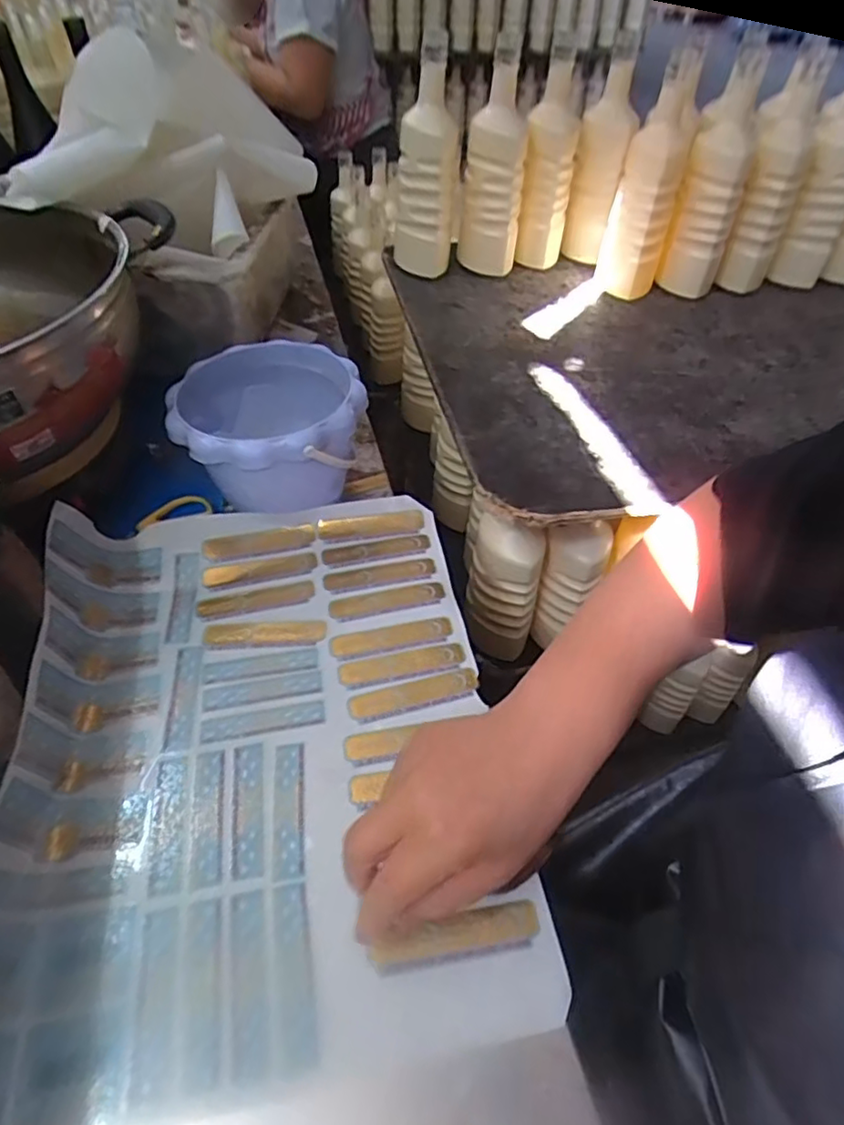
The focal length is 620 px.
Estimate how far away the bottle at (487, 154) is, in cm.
81.5
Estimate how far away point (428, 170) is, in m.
0.77
